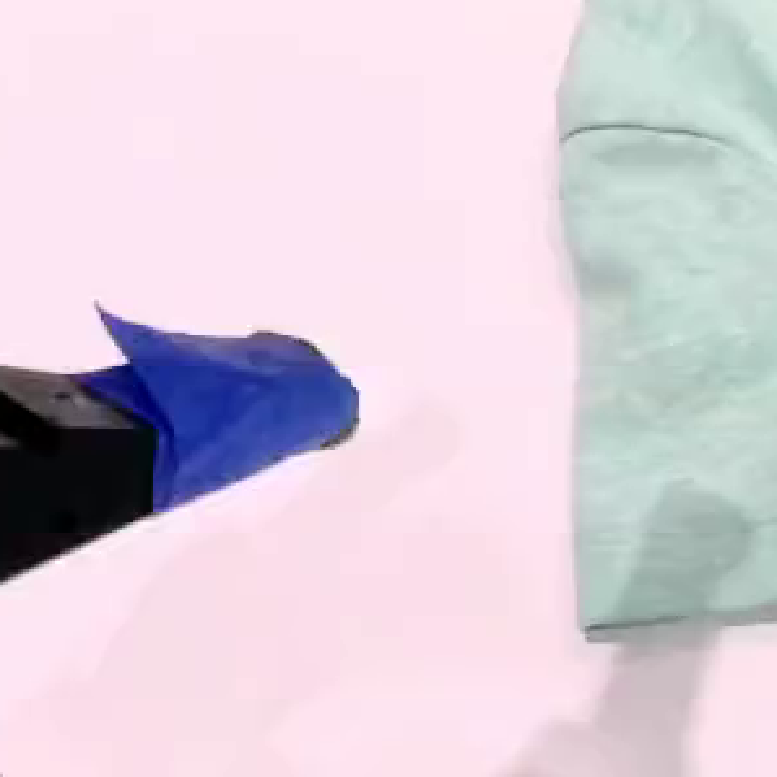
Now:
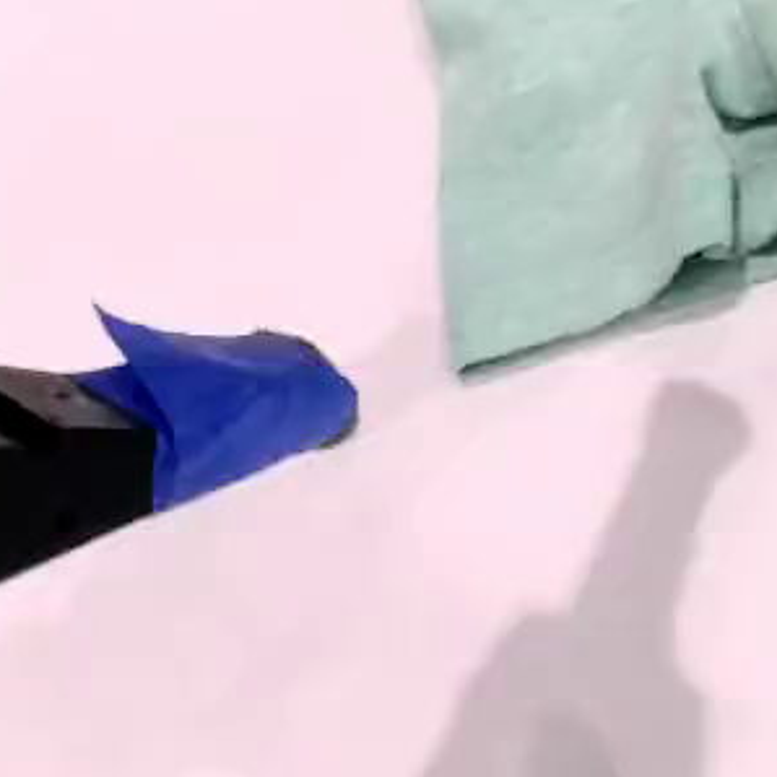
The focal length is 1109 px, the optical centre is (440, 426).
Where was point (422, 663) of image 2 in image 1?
[550, 661]
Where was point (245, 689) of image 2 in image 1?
[360, 674]
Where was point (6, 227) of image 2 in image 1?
[147, 206]
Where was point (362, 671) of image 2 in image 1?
[485, 664]
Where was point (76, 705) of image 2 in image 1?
[183, 676]
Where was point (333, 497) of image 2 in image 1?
[467, 489]
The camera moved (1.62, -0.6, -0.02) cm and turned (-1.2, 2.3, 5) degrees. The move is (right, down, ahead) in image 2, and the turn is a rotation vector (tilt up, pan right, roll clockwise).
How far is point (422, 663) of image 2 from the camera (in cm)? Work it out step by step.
Same point in image 1: (550, 661)
Lens distortion: too large to triangulate
Depth ~ 17.5 cm
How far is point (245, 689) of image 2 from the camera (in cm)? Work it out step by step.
Same point in image 1: (360, 674)
Lens distortion: too large to triangulate
Depth ~ 19.7 cm
